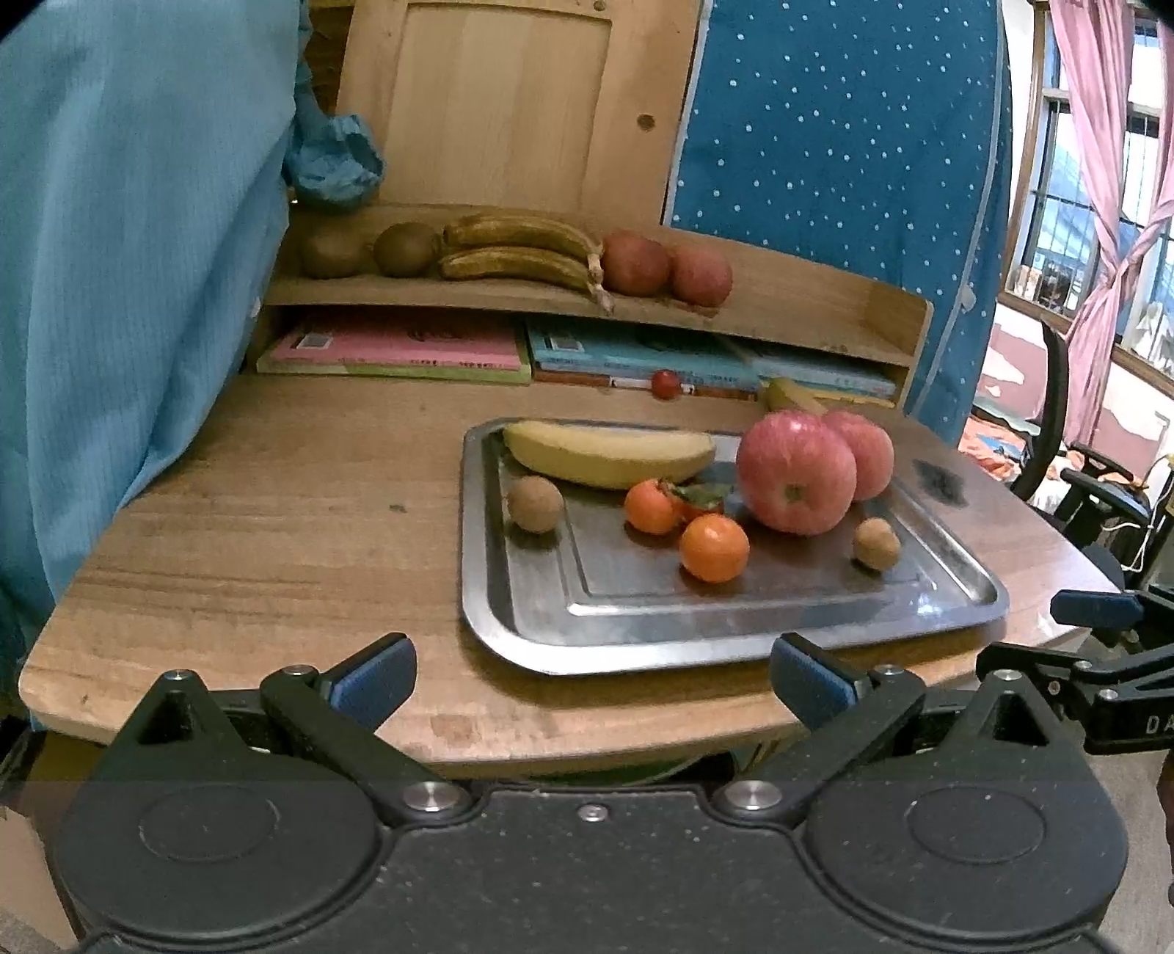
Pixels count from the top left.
(1) Measure longest side of the yellow banana.
Solution: 12 cm
(2) depth of the cherry tomato
Solution: 45 cm
(3) Distance of the yellow banana from the lens?
Solution: 30 cm
(4) Camera distance of the wooden shelf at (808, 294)?
Solution: 59 cm
